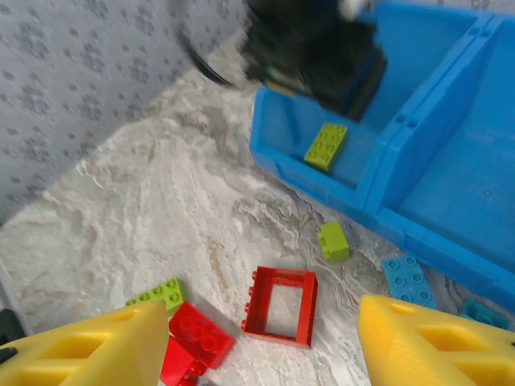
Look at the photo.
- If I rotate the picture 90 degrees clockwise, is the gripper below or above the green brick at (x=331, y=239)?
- Above.
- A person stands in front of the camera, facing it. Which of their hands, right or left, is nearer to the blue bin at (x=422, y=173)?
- Left.
